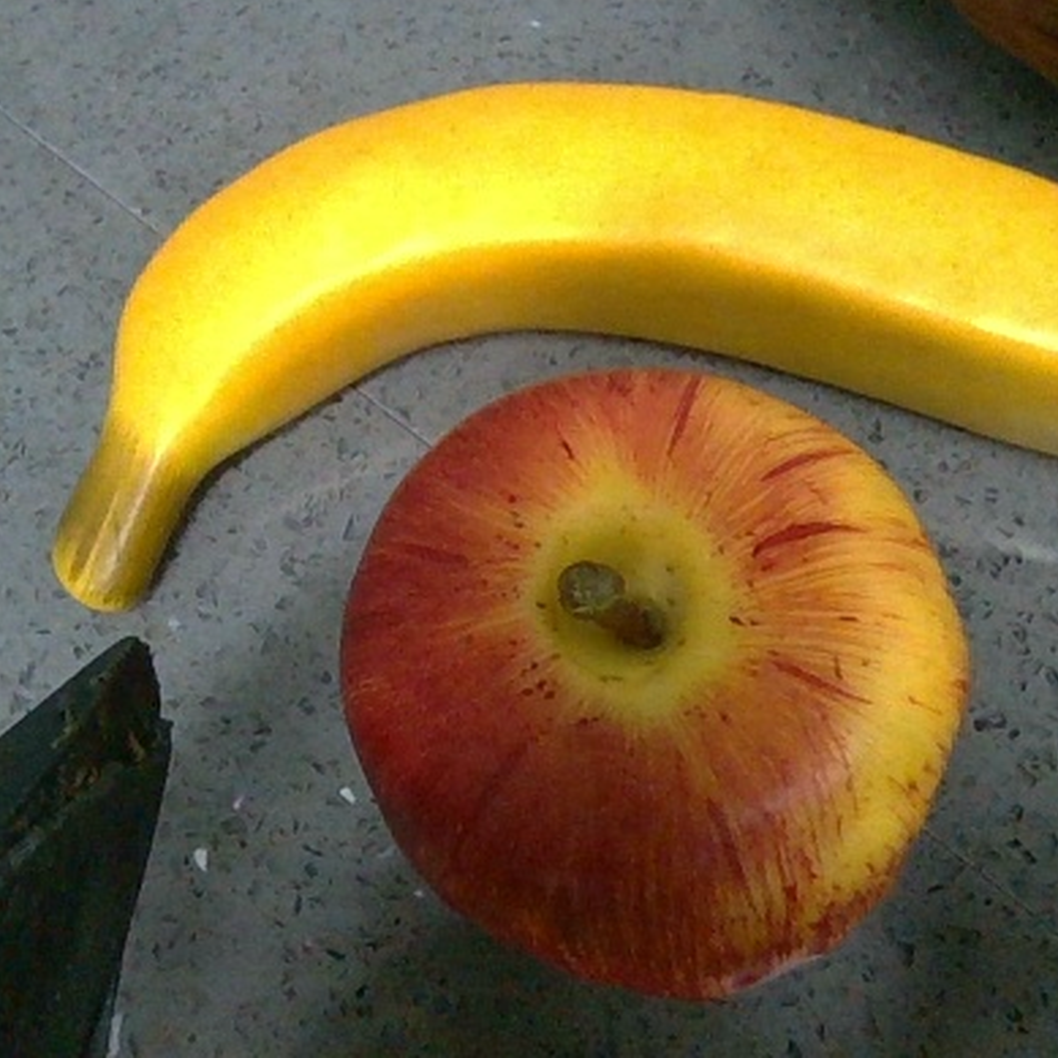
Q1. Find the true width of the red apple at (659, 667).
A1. 6.0 cm

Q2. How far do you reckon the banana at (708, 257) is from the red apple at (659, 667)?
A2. 7.9 cm

